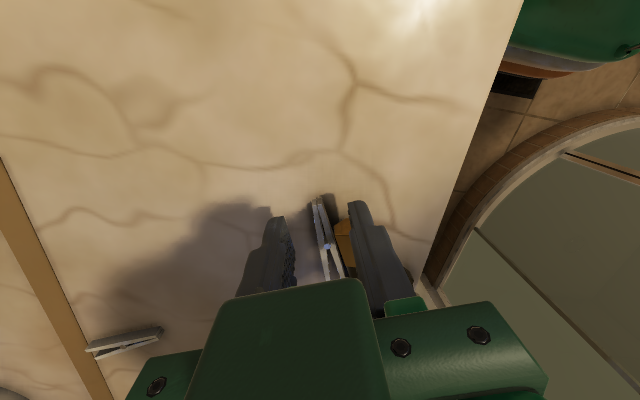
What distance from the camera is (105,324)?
24.1cm

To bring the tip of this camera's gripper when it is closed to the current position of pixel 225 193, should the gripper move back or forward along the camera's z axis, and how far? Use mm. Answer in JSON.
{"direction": "forward", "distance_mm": 27}

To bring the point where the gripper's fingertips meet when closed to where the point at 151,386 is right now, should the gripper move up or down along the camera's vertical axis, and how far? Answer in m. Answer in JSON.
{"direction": "down", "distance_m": 0.030}

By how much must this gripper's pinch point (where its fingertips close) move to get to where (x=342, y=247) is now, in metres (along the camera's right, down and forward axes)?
(0.016, 0.017, 0.028)

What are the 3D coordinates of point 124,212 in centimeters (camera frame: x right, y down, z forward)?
(-14.2, 0.9, 18.9)

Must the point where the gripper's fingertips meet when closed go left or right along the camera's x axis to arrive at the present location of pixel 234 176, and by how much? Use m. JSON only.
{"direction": "left", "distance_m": 0.059}

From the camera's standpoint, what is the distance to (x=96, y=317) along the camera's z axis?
0.236 m

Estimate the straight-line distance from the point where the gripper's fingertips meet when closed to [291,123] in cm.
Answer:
6.8

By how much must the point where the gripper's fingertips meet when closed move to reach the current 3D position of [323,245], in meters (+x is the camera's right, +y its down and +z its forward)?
(0.003, 0.017, 0.038)

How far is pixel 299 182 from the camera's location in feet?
0.599

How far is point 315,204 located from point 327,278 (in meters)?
0.068

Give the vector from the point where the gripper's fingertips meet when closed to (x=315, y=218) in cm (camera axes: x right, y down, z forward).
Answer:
(-0.3, -0.4, 2.7)

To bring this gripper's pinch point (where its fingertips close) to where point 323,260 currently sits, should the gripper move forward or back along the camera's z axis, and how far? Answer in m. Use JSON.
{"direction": "forward", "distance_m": 0.045}

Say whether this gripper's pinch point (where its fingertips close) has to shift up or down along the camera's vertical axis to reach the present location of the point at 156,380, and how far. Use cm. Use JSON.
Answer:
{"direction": "down", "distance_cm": 2.9}

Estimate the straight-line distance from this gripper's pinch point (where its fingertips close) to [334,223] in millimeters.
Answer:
43

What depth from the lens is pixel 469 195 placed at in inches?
41.12

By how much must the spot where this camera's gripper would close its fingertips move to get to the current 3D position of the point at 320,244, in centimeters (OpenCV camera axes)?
(0.0, 1.6, 3.8)

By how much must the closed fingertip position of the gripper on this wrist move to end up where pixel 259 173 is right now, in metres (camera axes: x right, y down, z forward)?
(-0.042, -0.035, 0.021)
